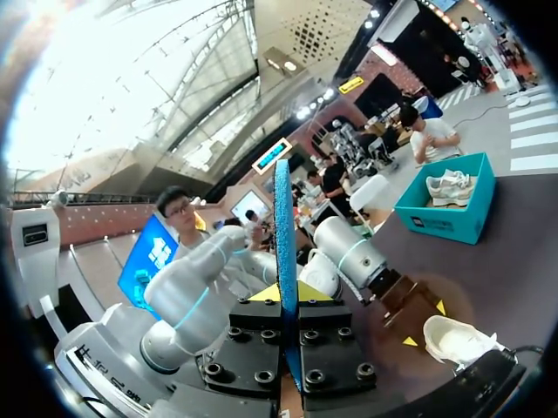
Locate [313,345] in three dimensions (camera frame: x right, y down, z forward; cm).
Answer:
(0.9, 5.4, 6.1)

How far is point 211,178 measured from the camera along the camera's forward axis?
7082 millimetres

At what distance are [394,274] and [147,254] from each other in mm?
1550

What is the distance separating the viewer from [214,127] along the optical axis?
5.730 metres

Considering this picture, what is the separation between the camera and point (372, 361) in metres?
0.351

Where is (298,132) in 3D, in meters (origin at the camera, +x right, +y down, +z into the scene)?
(0.283, -3.223, 6.761)

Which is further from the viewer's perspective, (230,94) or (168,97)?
(230,94)

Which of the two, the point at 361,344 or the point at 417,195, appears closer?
the point at 361,344

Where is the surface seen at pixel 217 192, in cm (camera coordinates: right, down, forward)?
(-325.5, -94.5, 760.9)

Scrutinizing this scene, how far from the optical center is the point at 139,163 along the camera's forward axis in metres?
3.902

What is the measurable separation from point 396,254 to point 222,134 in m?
7.128

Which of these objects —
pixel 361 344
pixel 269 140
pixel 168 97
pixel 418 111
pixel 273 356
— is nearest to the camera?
pixel 273 356

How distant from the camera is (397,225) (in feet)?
2.609

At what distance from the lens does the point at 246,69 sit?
4.764 meters

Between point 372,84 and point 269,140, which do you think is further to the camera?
point 269,140

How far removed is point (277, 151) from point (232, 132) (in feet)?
6.560

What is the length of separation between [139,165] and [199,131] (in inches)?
94.98

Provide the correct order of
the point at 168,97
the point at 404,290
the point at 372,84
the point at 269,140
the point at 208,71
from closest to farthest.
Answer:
1. the point at 404,290
2. the point at 168,97
3. the point at 208,71
4. the point at 372,84
5. the point at 269,140

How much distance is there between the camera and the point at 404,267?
0.563 m

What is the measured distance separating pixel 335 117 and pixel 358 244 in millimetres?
6840

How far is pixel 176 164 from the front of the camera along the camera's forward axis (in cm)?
527.2

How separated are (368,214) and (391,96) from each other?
502.2 centimetres

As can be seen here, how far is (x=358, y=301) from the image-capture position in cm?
62.0
